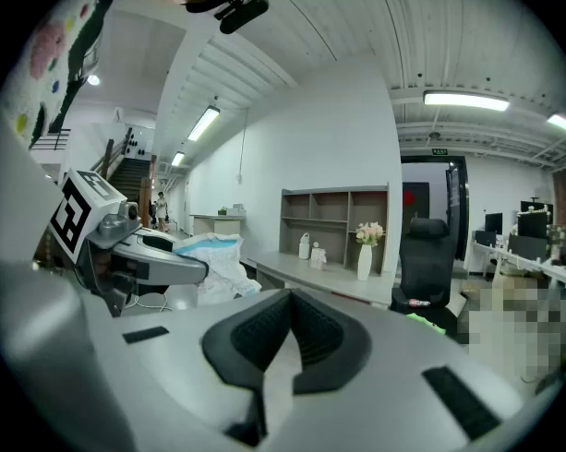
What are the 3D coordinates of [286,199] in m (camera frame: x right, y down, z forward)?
(0.035, -0.252, 1.310)

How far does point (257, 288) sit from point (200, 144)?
4402mm

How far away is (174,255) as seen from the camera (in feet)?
0.416

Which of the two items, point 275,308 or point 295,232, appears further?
point 295,232

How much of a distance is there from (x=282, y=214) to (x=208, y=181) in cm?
251.1

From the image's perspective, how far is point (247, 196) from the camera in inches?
72.44

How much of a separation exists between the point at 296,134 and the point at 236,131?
1462 millimetres

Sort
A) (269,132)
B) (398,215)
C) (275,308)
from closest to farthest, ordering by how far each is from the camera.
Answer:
(275,308)
(398,215)
(269,132)

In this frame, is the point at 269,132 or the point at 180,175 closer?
the point at 269,132

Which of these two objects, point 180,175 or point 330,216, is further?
point 180,175

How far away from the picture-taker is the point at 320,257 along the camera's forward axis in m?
0.914

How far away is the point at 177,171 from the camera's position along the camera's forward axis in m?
4.202

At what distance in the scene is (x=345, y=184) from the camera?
3.254ft

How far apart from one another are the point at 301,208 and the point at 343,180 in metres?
0.446

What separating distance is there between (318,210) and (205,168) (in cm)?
324.6

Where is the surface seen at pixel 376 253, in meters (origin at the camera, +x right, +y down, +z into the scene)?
(0.656, 0.197, 0.857)

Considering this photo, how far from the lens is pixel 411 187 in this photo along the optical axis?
2904 millimetres

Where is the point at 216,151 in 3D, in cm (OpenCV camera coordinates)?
(-146.8, -161.1, 267.2)

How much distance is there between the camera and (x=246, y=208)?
1.869m

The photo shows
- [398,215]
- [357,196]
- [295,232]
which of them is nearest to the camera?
[398,215]

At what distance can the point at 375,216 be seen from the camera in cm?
85.8

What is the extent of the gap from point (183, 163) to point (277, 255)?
16.975 ft

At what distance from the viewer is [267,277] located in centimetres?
115.1
